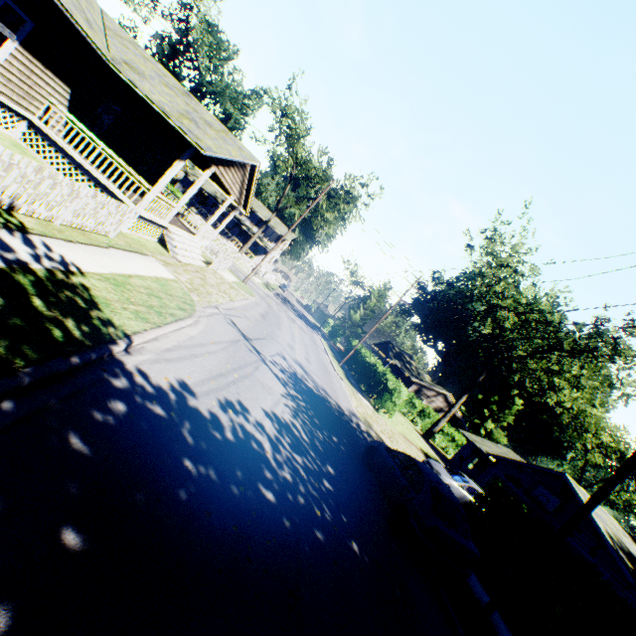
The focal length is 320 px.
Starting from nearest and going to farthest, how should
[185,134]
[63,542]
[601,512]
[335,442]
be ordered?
[63,542] < [335,442] < [185,134] < [601,512]

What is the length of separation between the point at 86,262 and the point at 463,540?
446 inches

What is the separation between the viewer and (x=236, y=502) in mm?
4848

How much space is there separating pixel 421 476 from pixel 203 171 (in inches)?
843

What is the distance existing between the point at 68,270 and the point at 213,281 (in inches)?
449

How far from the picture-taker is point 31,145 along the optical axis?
42.4 feet

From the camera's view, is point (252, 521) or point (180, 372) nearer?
point (252, 521)

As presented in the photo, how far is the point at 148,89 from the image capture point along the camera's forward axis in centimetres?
1220

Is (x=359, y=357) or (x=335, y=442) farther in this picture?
(x=359, y=357)

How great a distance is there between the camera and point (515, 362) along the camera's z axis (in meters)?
35.1

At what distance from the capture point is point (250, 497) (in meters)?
5.21

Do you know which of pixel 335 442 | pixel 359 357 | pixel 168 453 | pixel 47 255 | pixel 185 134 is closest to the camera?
pixel 168 453

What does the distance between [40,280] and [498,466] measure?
29.1 m

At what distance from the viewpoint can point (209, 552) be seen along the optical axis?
12.5 ft

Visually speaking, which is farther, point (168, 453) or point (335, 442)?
point (335, 442)

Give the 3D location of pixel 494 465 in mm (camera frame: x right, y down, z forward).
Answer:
(13694, 11457, 24688)

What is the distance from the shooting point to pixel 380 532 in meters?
7.79

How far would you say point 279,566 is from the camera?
175 inches

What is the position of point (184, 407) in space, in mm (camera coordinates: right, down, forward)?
(-2474, 1665, 5887)

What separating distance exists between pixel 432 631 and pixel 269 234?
6193cm

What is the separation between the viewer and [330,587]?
486 centimetres

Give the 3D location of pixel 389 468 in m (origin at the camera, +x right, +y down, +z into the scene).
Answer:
(2.22, 4.71, 9.95)

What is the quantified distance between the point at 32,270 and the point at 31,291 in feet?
2.52
